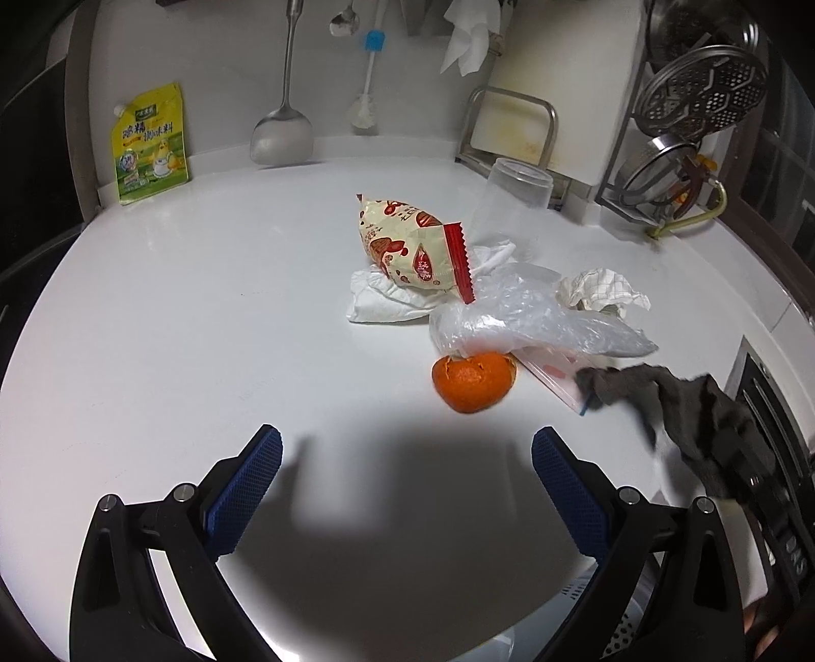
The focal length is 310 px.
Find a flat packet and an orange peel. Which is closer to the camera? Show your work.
Flat packet: at (552, 380), depth: about 18.2 cm
Orange peel: at (473, 380), depth: about 14.6 cm
Comparison: 14.6 < 18.2
Answer: orange peel
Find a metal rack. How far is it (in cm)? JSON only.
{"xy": [509, 133], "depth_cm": 40.1}
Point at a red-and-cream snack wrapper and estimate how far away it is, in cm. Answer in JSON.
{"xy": [412, 250], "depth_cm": 16.3}
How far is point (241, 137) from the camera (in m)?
0.358
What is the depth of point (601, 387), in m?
0.163
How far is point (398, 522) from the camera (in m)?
0.117
